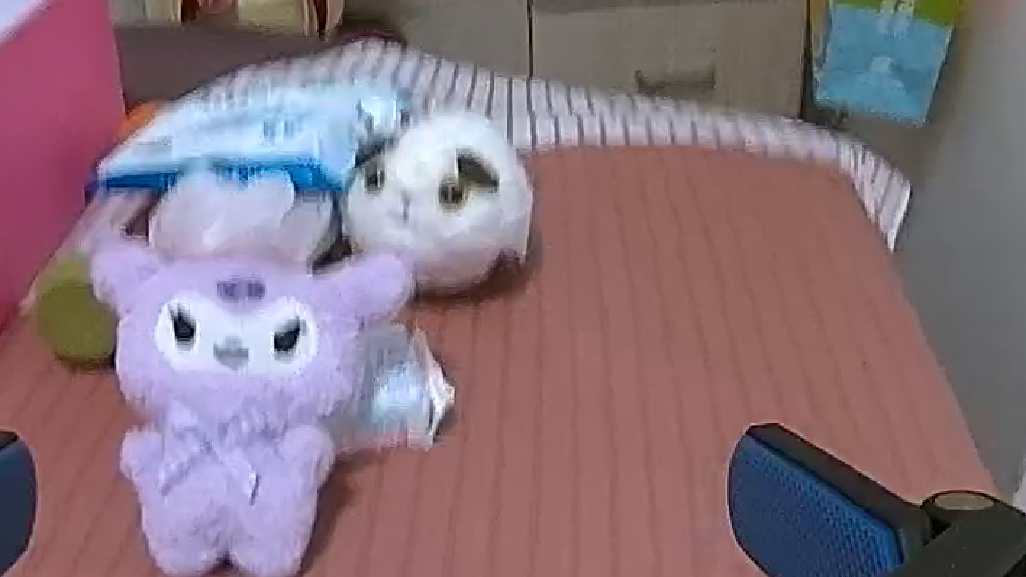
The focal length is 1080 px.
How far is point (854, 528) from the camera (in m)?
0.096
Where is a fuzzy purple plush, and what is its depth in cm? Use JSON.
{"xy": [231, 351], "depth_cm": 31.4}
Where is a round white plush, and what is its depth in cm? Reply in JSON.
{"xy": [439, 200], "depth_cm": 39.3}
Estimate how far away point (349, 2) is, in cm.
121.1
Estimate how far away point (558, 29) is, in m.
1.236
